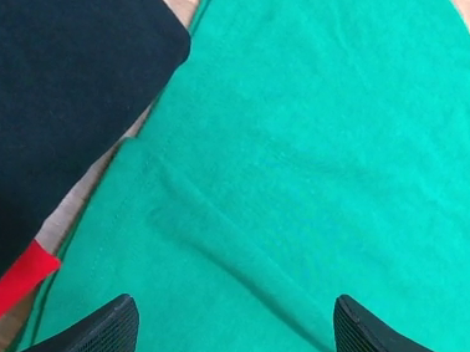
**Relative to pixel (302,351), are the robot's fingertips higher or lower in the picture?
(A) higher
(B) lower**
(A) higher

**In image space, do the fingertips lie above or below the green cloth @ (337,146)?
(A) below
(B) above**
(A) below

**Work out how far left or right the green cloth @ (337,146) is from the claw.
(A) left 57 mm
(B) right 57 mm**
(B) right 57 mm

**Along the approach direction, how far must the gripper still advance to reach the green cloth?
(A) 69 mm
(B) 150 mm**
(B) 150 mm

